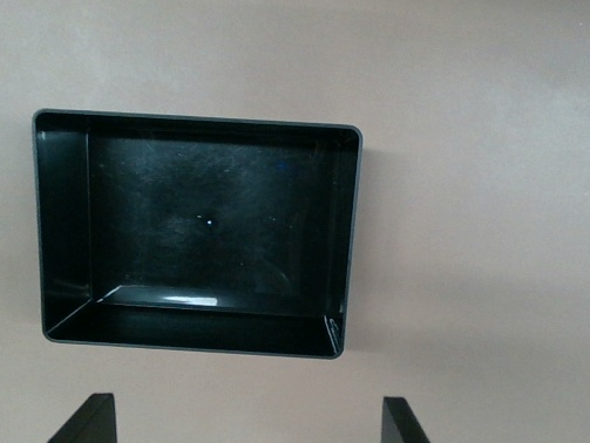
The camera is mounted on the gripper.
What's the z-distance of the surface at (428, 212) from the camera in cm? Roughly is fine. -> Approximately 55 cm.
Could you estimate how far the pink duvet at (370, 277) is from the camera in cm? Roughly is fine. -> This image doesn't seem to have a pink duvet in it.
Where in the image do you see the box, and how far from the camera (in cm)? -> (201, 236), 55 cm
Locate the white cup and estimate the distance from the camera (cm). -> This image doesn't seem to have a white cup in it.
